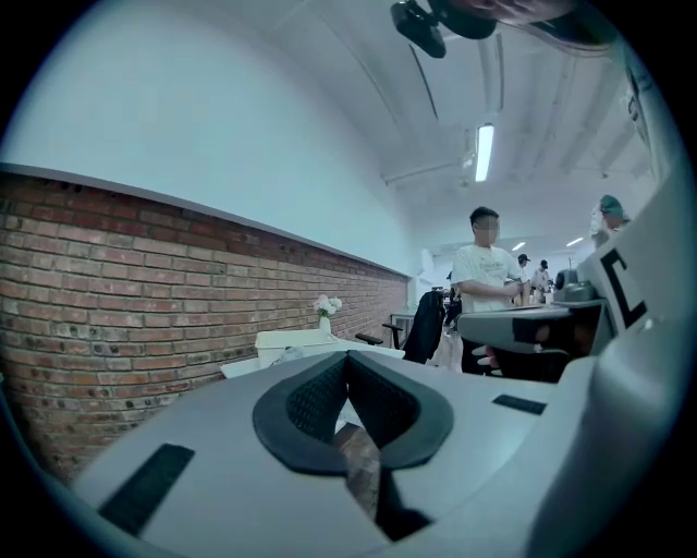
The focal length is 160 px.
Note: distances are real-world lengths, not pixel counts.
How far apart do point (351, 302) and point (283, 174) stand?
3.853 feet

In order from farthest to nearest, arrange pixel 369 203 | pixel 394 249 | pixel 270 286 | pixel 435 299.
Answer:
pixel 394 249 → pixel 369 203 → pixel 435 299 → pixel 270 286

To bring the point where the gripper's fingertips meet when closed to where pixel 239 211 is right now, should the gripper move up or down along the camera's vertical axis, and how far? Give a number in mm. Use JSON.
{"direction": "up", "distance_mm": 319}

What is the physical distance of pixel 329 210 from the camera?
1117mm

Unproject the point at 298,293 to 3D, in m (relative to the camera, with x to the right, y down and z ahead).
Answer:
(-0.308, 0.123, 1.030)

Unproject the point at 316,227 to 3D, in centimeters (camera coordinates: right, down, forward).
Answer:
(-19.0, -30.0, 100.1)

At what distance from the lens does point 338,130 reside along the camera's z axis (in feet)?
4.171

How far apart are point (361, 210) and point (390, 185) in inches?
54.49

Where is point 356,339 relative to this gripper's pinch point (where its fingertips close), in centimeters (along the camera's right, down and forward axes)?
(9.4, 60.4, 148.1)

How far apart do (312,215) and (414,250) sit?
3035mm

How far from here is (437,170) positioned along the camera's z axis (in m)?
1.860

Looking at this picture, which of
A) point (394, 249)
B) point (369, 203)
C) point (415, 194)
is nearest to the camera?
point (369, 203)

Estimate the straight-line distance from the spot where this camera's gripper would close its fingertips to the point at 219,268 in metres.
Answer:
0.795

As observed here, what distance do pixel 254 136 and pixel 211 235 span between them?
53.8 centimetres

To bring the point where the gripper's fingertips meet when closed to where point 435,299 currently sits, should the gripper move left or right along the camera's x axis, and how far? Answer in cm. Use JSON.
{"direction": "right", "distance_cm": 63.1}

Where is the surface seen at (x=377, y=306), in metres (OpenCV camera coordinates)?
(0.394, 0.411, 2.052)

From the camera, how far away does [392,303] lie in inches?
101.14

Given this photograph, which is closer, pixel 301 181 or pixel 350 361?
pixel 350 361

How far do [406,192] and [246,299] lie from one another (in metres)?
3.346

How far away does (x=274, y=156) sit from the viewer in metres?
0.727

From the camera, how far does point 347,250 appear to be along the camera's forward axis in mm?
1288

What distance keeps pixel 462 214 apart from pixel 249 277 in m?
3.823

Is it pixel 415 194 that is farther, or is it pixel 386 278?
pixel 415 194

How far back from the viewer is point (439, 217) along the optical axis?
123.94 inches

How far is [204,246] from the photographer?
1.907ft

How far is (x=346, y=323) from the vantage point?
4.795 feet

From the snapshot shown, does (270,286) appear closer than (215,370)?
No
